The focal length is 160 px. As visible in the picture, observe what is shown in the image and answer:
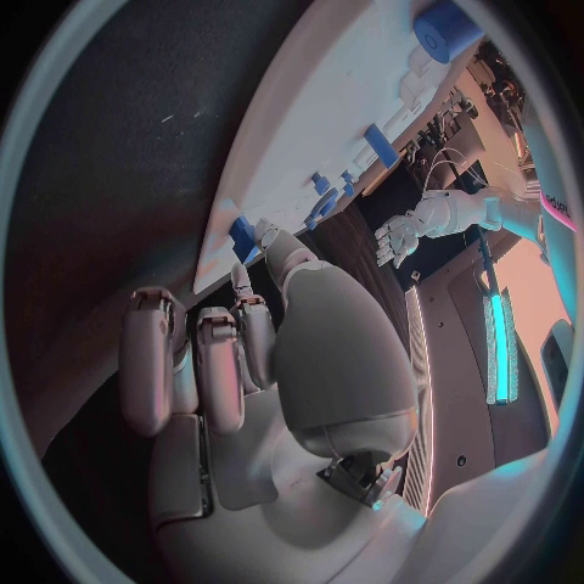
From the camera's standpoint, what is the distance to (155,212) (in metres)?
0.063

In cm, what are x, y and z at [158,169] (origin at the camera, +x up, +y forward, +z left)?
(4.2, 5.0, 5.6)

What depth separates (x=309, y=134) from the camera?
0.249 ft

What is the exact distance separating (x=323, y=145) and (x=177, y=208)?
3.91 inches

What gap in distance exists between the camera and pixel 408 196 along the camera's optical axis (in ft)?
6.146

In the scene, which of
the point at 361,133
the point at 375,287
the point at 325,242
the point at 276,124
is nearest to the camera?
the point at 276,124

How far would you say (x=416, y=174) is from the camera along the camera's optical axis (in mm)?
1632

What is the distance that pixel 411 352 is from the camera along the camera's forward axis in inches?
62.25

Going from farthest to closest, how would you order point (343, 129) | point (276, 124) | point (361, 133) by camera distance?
point (361, 133)
point (343, 129)
point (276, 124)

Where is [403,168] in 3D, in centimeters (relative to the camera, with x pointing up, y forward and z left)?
(146.3, 178.7, -170.2)

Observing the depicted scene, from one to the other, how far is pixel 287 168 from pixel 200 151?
5.3 centimetres

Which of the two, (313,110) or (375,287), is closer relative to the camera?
(313,110)

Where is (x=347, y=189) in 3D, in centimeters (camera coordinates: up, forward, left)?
(18.4, 32.3, -13.3)

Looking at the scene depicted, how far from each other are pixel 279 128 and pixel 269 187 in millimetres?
37

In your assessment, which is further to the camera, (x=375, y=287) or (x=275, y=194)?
(x=375, y=287)

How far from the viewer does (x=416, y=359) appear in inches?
57.31

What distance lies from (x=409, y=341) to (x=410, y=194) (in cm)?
168.1

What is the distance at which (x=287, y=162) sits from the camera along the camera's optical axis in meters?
0.086

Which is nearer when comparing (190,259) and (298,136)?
(298,136)

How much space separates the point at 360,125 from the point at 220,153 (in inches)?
4.47

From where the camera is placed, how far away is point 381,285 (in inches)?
64.47

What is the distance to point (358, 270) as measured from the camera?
1.283 metres

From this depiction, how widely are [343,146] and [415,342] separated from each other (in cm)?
225.0
